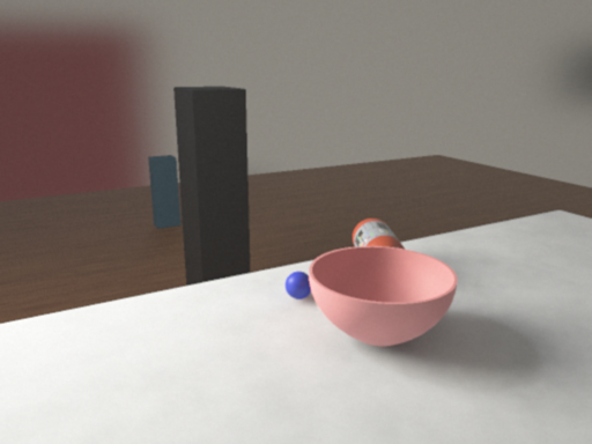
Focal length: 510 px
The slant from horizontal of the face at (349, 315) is 75 degrees.
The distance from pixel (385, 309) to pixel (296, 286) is 171 mm.
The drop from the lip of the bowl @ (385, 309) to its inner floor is 66 mm.
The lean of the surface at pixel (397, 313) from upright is 7 degrees.
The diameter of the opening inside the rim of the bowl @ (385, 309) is 147 mm.
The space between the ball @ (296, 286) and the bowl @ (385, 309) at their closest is 39 mm.
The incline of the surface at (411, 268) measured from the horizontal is 74 degrees.
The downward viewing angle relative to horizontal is 17 degrees.
